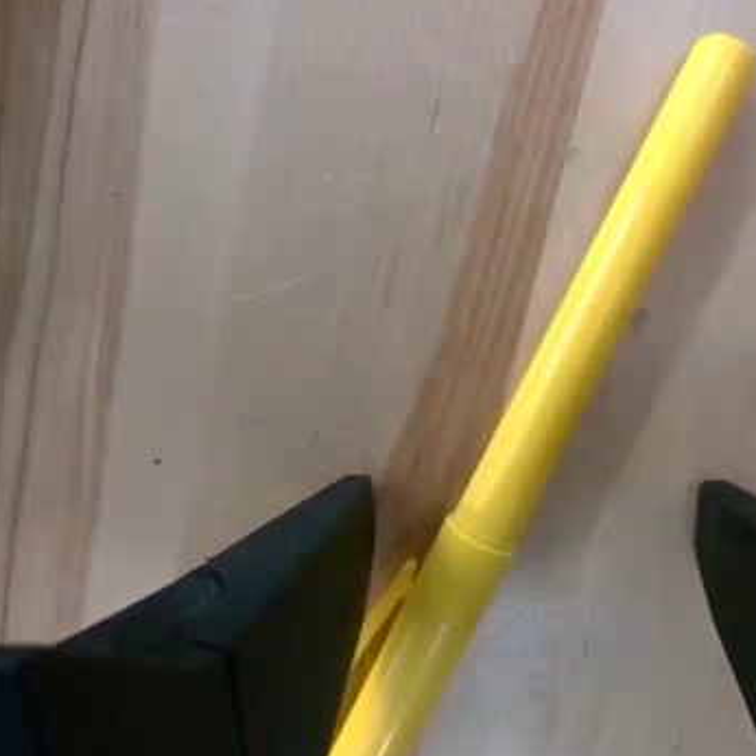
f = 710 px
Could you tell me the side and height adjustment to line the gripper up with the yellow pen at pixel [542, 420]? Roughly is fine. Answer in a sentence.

The end effector points straight at the yellow pen at pixel [542, 420] after shifting 0 cm to the left and 2 cm up.

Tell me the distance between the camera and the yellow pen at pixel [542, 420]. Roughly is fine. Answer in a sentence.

The yellow pen at pixel [542, 420] appears at a camera distance of 9 cm.

